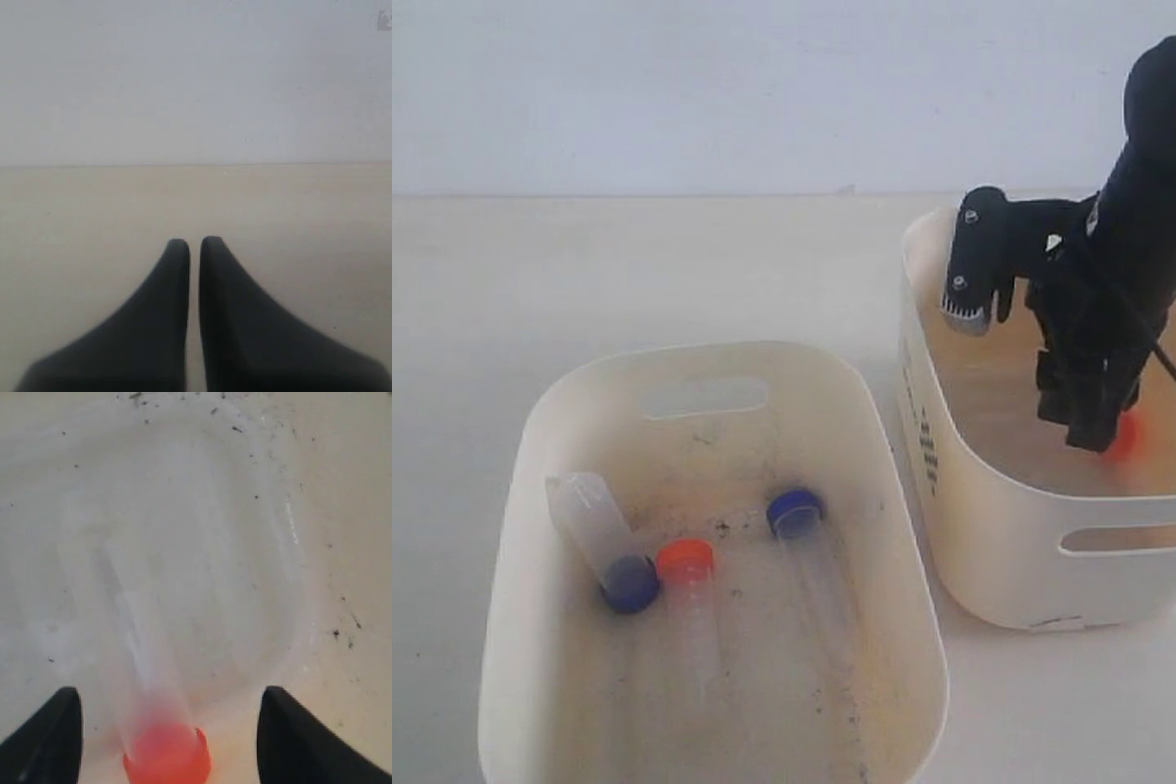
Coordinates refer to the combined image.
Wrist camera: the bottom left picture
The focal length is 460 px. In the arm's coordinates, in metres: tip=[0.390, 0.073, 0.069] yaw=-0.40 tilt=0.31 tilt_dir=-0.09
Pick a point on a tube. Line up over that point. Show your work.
Tube: at (156, 711)
Going straight down, the gripper lands at: (120, 635)
Offset right in the picture ≈ 0.015 m
Offset up in the picture ≈ -0.035 m
Picture right, in the arm's axes = (cos(yaw), sin(yaw)) = (cos(-0.40), sin(-0.40)) = (0.921, -0.389)
Picture up, in the arm's axes = (-sin(yaw), cos(yaw)) = (0.389, 0.921)
Move = offset right · picture right + offset up · picture up = 0.015 · (0.921, -0.389) + (-0.035) · (0.389, 0.921) = (0.000, -0.038) m
Goal = tip + move = (0.390, 0.073) + (0.000, -0.038) = (0.390, 0.035) m
Distance to move = √(0.000² + (-0.038)²) = 0.038 m
Lined up before moving (within 0.02 m)? 0.038 ≥ 0.02, so no
